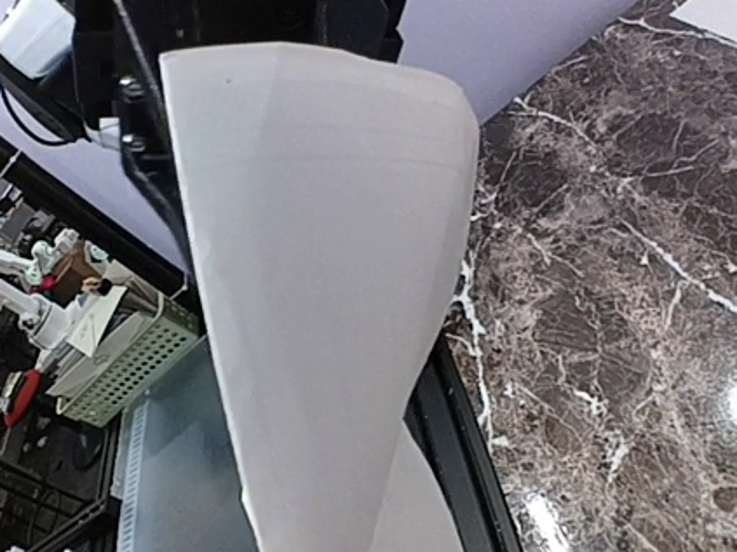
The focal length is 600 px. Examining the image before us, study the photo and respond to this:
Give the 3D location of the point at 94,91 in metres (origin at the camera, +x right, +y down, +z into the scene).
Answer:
(-0.088, -0.061, 0.174)

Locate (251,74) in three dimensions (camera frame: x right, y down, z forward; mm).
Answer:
(-16, -28, 78)

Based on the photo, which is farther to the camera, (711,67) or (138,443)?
(138,443)

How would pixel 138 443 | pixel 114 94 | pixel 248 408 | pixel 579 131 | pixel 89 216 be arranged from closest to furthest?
pixel 248 408
pixel 114 94
pixel 579 131
pixel 89 216
pixel 138 443

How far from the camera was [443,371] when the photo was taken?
0.494 metres

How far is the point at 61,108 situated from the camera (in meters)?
0.431

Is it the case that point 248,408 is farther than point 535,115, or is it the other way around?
point 535,115

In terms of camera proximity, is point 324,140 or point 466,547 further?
point 466,547

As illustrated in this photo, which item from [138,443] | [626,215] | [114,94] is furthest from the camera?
[138,443]

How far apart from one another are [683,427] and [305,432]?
33.0 cm

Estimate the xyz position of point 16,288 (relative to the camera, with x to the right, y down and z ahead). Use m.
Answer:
(-0.783, 0.023, 1.173)

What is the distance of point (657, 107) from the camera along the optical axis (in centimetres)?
49.5

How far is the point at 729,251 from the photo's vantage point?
0.370 metres

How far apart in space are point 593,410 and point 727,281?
12.9 cm

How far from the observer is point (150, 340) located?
793 mm

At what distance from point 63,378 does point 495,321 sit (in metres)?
0.637

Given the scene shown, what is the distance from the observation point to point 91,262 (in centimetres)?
112.8

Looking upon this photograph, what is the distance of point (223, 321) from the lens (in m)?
0.075

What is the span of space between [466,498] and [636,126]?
358mm

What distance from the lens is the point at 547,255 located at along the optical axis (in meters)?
0.491

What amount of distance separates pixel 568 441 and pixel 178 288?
1.866ft

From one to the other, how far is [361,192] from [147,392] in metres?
0.848

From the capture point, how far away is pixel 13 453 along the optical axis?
2925 millimetres
